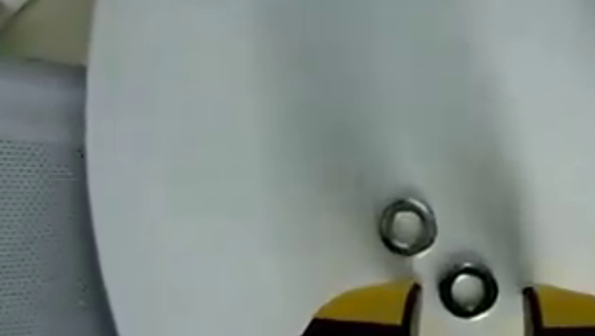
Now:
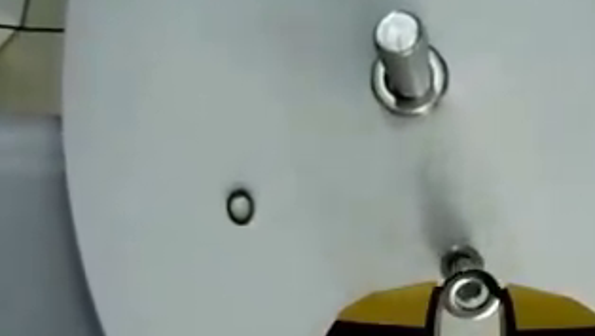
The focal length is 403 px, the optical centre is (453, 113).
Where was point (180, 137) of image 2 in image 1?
[295, 109]
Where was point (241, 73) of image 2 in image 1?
[410, 21]
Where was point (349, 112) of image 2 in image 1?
[586, 96]
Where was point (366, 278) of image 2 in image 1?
hidden
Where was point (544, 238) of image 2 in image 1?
out of view
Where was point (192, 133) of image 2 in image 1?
[317, 105]
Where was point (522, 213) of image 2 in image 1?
out of view
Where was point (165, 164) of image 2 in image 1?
[263, 149]
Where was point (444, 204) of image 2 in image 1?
out of view
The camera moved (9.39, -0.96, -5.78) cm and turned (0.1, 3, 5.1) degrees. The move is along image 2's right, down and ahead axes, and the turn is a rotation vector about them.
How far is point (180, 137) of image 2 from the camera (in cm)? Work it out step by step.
Match in image 1: (295, 109)
Lens distortion: too large to triangulate
Depth by eye ≈ 19.8 cm
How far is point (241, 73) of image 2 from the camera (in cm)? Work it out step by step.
Match in image 1: (410, 21)
Lens distortion: too large to triangulate
Depth by eye ≈ 20.7 cm
